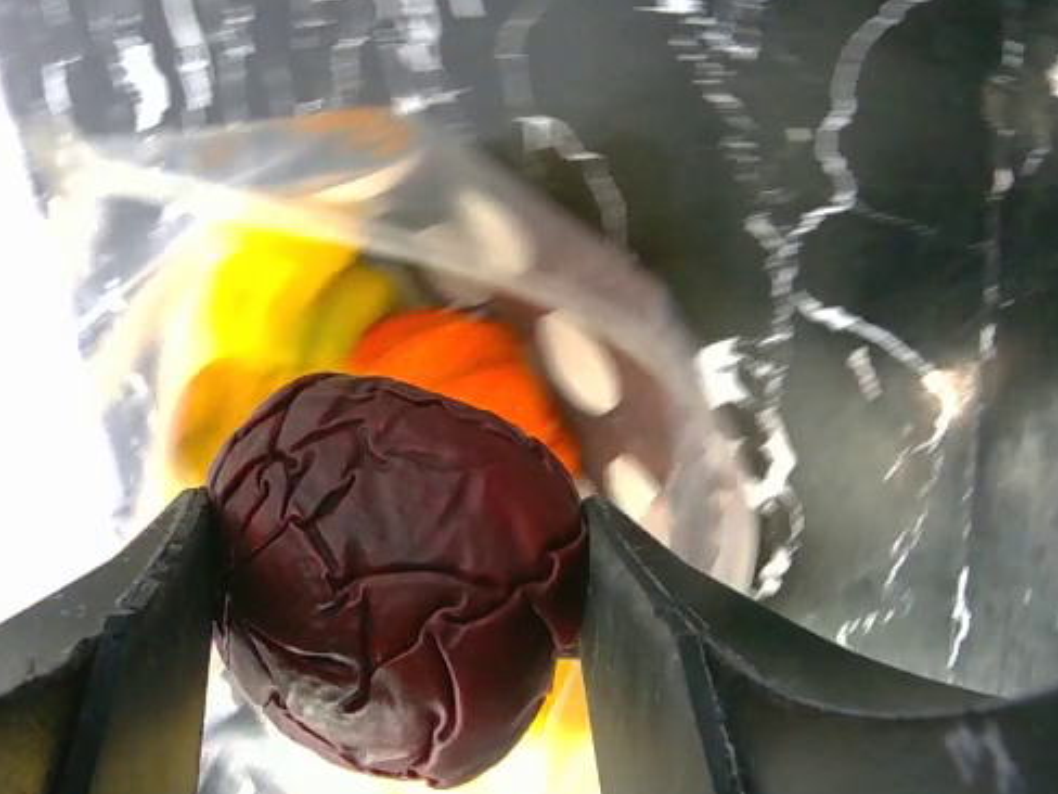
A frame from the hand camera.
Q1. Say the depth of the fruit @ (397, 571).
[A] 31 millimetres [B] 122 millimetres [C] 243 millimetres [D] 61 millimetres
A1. B

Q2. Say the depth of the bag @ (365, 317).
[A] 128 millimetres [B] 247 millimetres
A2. B

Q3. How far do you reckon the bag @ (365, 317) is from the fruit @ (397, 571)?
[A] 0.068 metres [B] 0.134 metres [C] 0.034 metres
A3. B

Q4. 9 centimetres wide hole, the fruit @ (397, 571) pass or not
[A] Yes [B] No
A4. A

